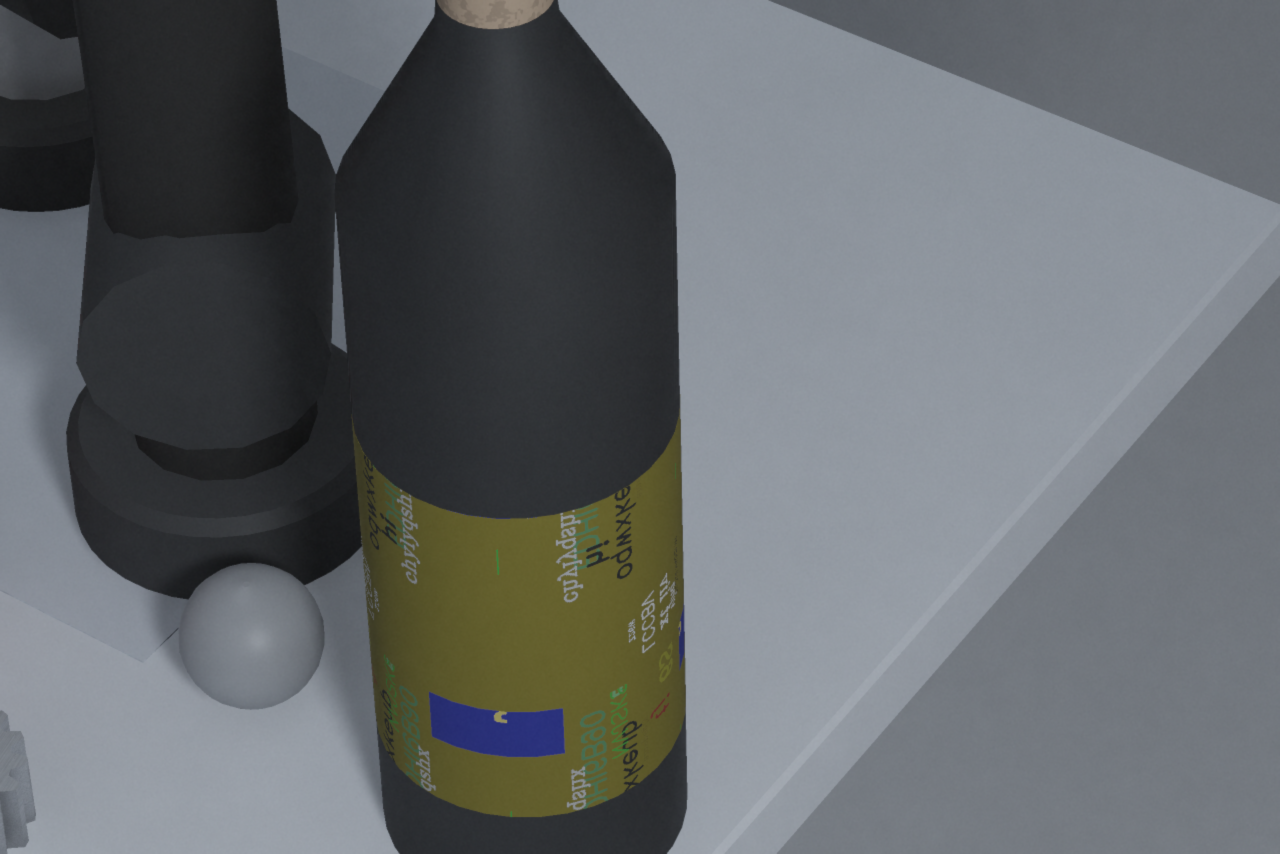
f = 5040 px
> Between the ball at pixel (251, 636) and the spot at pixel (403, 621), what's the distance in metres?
0.10 m
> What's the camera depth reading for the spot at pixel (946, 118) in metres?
1.68 m
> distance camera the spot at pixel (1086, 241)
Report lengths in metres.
1.63 m
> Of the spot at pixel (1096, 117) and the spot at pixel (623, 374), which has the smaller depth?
The spot at pixel (623, 374)
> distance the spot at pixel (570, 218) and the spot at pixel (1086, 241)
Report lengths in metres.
0.40 m
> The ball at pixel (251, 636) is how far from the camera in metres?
1.45 m
